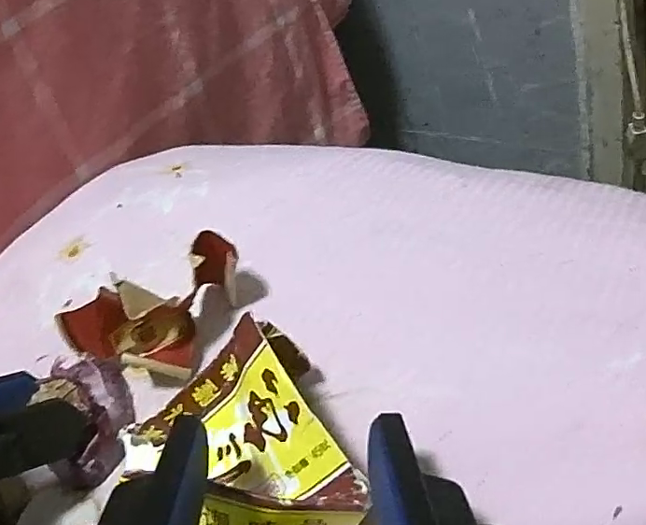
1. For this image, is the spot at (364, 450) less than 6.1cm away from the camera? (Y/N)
N
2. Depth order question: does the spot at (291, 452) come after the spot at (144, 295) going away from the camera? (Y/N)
N
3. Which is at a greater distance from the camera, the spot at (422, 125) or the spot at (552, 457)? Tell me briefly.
The spot at (422, 125) is more distant.
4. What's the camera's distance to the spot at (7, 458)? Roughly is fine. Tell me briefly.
That's 13cm.
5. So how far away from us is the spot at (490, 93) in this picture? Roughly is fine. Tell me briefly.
That's 57cm.
